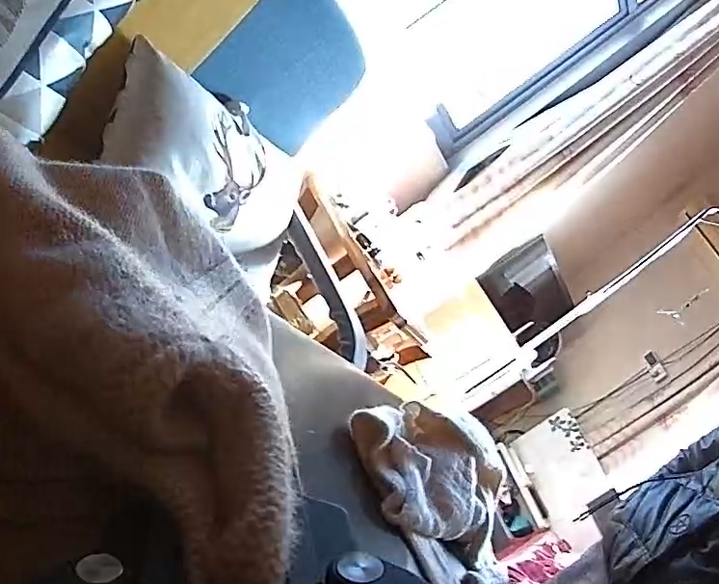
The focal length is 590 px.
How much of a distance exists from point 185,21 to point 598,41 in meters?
1.744

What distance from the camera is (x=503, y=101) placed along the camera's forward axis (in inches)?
82.01

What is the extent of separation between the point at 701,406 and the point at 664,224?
971mm

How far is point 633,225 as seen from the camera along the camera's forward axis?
2.961 meters

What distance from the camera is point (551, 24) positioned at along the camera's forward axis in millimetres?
1894

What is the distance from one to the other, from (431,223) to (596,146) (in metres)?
0.740

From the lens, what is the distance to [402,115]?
1839mm

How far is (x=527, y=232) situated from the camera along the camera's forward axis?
2.211 meters

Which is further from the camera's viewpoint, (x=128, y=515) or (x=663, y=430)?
(x=663, y=430)

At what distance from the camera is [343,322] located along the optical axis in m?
1.139

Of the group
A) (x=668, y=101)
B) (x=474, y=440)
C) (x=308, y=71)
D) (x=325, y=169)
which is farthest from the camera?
(x=668, y=101)

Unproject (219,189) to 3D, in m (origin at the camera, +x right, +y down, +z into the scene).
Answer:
(-0.237, -0.177, 0.989)

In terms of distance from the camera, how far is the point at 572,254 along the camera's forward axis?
2.858 metres

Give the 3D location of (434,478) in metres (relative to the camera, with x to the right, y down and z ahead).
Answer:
(0.104, 0.239, 0.746)

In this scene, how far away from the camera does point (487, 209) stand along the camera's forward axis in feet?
6.768

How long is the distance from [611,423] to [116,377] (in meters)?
3.103

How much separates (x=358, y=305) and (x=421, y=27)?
85.0 centimetres

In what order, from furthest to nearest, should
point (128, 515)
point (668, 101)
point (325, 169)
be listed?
point (668, 101) > point (325, 169) > point (128, 515)

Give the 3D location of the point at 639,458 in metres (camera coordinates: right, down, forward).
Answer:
(1.449, 0.808, 2.687)

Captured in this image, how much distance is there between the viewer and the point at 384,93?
172.3cm

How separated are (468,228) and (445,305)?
647 mm

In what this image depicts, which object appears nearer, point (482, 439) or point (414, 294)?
point (482, 439)

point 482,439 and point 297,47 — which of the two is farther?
point 297,47
